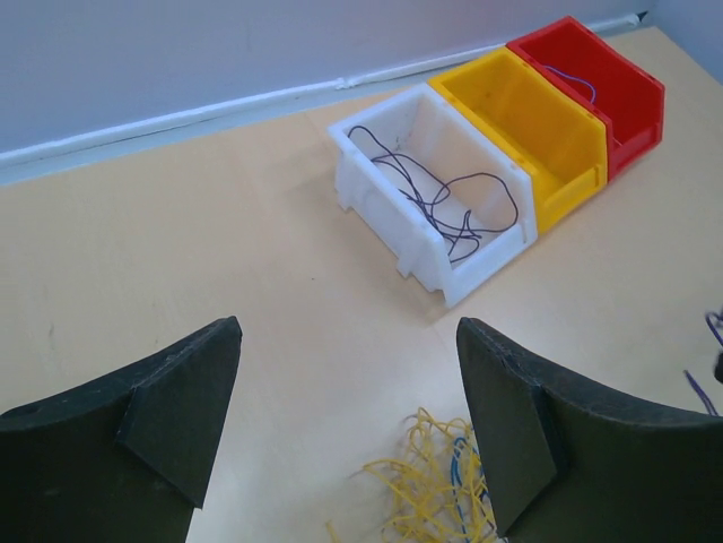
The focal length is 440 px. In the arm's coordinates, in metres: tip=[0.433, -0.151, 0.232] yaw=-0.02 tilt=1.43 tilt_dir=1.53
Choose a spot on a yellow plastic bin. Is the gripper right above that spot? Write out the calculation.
Yellow plastic bin: at (540, 127)
Spot straight below the gripper: (320, 444)
Offset right in the image: about 0.222 m
Offset up in the image: about 0.319 m
Image right, in the arm's axes = (cos(yaw), sin(yaw)) = (cos(-0.02), sin(-0.02)) = (1.000, -0.020)
Image up, in the arm's axes = (-sin(yaw), cos(yaw)) = (0.020, 1.000)
Move = offset right * image right + offset up * image up = 0.222 * (1.000, -0.020) + 0.319 * (0.020, 1.000) = (0.228, 0.315) m
Target = tip + move = (0.433, -0.151) + (0.228, 0.315) = (0.661, 0.164) m
Distance to move = sqrt(0.228^2 + 0.315^2) = 0.389 m
Lined up (within 0.02 m)? 0.389 >= 0.02, so no
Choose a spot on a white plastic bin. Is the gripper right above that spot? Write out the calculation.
White plastic bin: at (415, 123)
Spot straight below the gripper: (320, 444)
Offset right in the image: about 0.079 m
Offset up in the image: about 0.296 m
Image right, in the arm's axes = (cos(yaw), sin(yaw)) = (cos(-0.02), sin(-0.02)) = (1.000, -0.020)
Image up, in the arm's axes = (-sin(yaw), cos(yaw)) = (0.020, 1.000)
Move = offset right * image right + offset up * image up = 0.079 * (1.000, -0.020) + 0.296 * (0.020, 1.000) = (0.085, 0.294) m
Target = tip + move = (0.433, -0.151) + (0.085, 0.294) = (0.518, 0.143) m
Distance to move = sqrt(0.085^2 + 0.294^2) = 0.306 m
Lined up (within 0.02 m)? 0.306 >= 0.02, so no
